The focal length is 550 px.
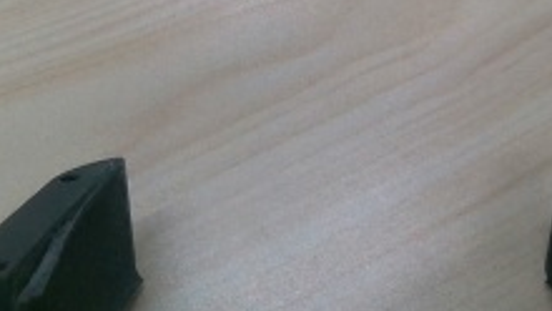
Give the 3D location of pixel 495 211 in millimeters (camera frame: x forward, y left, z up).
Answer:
(120, -49, -13)

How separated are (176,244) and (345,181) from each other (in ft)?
0.131

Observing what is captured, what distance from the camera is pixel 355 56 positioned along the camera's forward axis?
14.1 cm

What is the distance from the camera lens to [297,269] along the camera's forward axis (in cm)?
11.5

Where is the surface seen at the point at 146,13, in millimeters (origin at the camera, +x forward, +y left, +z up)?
(149, 35, 39)

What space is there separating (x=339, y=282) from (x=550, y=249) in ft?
0.138

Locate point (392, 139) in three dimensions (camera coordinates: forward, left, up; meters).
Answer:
(0.129, -0.028, 0.004)

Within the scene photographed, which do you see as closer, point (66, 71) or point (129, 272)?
point (129, 272)

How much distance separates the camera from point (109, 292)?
0.277 ft

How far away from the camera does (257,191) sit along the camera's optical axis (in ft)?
0.405

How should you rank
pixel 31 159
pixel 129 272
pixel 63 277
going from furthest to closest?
pixel 31 159
pixel 129 272
pixel 63 277

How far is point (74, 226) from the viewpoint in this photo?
74 mm

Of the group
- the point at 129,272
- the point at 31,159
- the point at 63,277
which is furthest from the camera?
the point at 31,159

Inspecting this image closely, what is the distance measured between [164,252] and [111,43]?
0.060m

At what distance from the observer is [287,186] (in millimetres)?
124

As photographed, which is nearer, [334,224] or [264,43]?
[334,224]

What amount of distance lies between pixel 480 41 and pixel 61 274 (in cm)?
11.8

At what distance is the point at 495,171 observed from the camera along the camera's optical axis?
0.125 metres

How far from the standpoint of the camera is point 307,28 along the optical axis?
0.478ft

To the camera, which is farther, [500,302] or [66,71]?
[66,71]

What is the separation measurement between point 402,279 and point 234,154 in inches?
1.85

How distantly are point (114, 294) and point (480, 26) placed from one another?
115mm

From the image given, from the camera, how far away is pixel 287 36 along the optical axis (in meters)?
0.145
